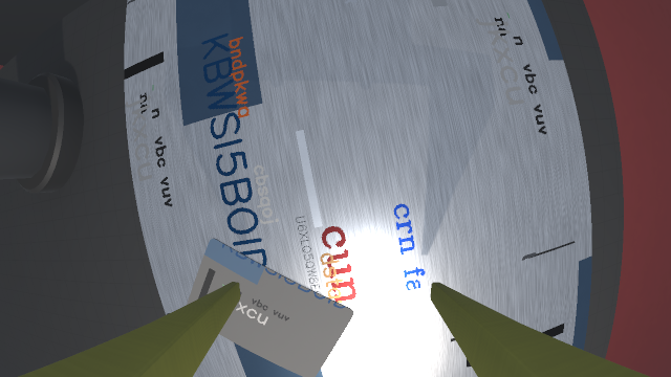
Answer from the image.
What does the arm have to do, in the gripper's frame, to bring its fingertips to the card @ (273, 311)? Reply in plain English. 3.3 cm to the left, 2.2 cm down and 2.5 cm forward to get there.
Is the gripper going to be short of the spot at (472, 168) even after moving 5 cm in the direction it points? nope
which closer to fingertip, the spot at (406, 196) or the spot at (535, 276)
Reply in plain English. Closest is the spot at (406, 196).
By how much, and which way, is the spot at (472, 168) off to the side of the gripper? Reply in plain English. My estimate is 6.9 cm to the right.
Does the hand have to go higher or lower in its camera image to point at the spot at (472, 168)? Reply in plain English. Shift up, then it points at the spot at (472, 168).
